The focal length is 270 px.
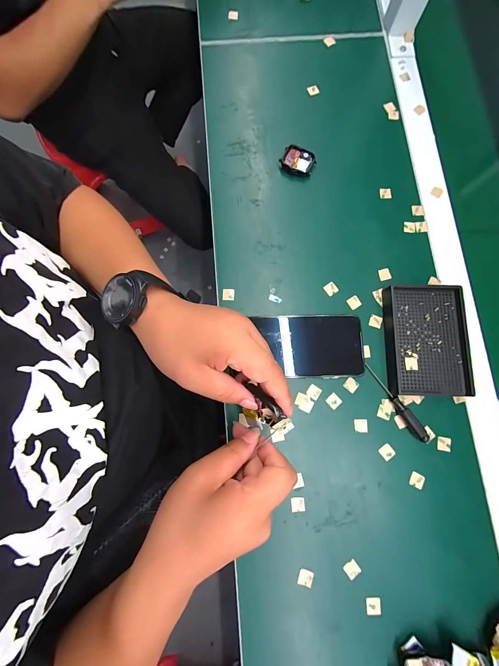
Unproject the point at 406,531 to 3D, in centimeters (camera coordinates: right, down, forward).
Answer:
(18.1, 22.8, 30.9)

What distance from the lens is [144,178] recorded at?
66.8 cm

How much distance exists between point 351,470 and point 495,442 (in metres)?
0.19

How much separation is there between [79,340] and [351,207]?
383mm

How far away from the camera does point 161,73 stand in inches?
31.84

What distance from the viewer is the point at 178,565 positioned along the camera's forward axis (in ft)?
0.62

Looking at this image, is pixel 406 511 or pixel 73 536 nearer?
pixel 73 536

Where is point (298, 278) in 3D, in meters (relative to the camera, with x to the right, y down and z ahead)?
(0.066, -0.074, 0.365)

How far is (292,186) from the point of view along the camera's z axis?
391mm

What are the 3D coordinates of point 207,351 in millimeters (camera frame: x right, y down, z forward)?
(-32, 14, 205)

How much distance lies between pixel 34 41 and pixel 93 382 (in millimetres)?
570

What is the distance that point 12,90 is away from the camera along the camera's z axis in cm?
44.5

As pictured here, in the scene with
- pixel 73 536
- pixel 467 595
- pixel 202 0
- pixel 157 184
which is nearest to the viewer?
pixel 73 536

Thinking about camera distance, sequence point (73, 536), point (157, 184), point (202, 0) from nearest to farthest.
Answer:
point (73, 536), point (202, 0), point (157, 184)

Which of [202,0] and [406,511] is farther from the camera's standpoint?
[202,0]

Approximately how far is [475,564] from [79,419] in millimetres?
453

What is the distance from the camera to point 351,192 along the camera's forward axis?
1.276 ft

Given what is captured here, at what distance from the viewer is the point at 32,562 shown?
0.635ft

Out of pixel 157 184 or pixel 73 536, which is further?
pixel 157 184

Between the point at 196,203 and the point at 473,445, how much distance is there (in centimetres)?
75.3

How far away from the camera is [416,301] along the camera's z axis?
342 millimetres

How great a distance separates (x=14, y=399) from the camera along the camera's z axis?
190 millimetres

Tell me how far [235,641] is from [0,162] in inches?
54.34
